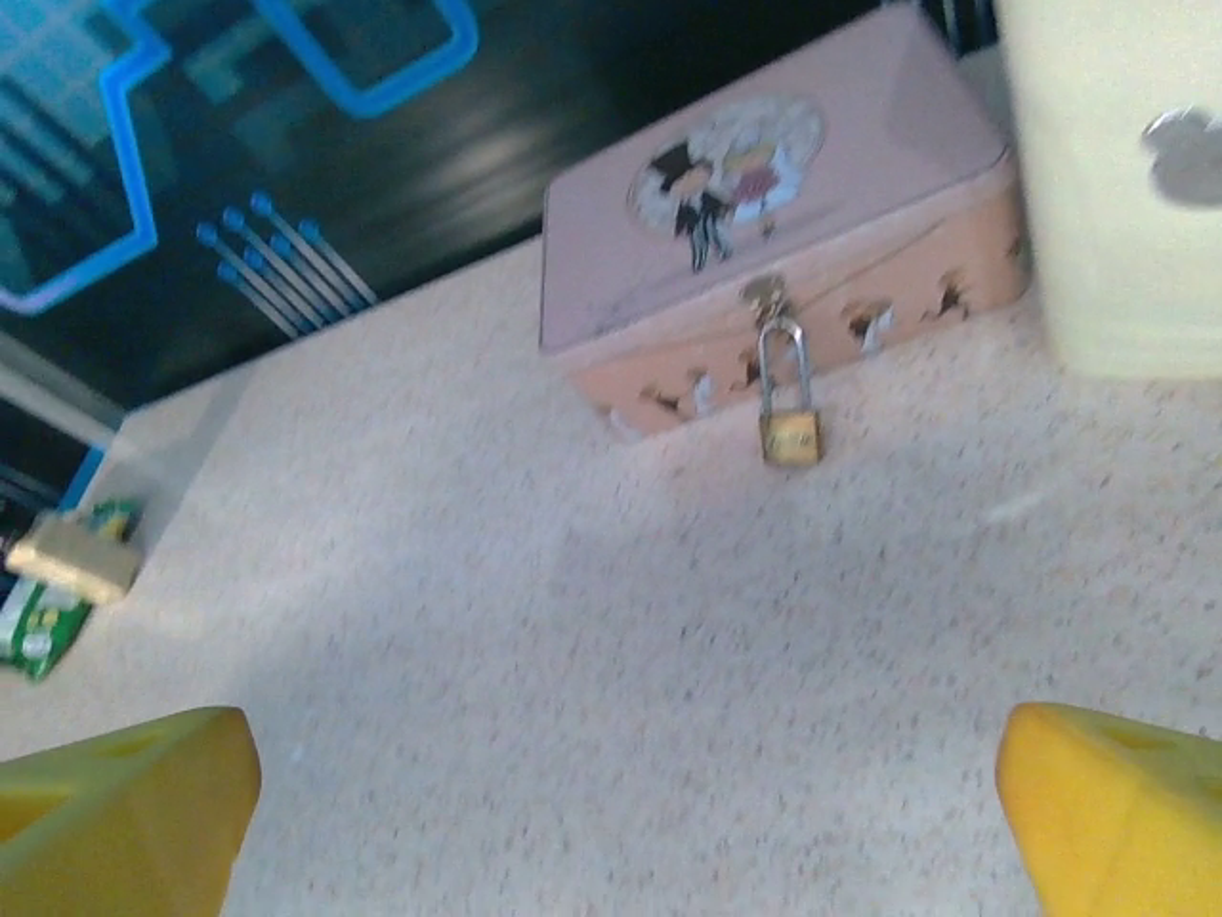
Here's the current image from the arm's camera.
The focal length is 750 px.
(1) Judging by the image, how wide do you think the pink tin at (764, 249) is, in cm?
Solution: around 23.3 centimetres
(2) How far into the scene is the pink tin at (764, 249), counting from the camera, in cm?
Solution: around 36.2 centimetres
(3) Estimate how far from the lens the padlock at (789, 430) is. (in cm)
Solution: around 37.9 centimetres
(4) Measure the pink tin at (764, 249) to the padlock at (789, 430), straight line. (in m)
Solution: around 0.090 metres
